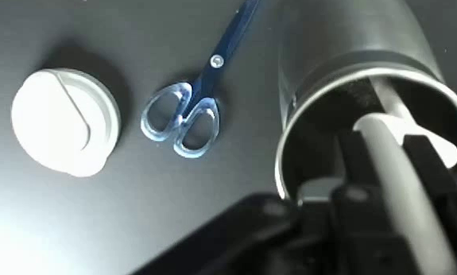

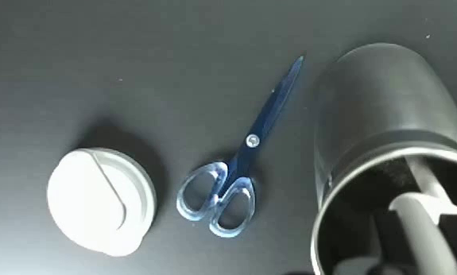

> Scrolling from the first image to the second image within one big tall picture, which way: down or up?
up
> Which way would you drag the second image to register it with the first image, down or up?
up
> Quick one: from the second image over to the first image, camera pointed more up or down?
down
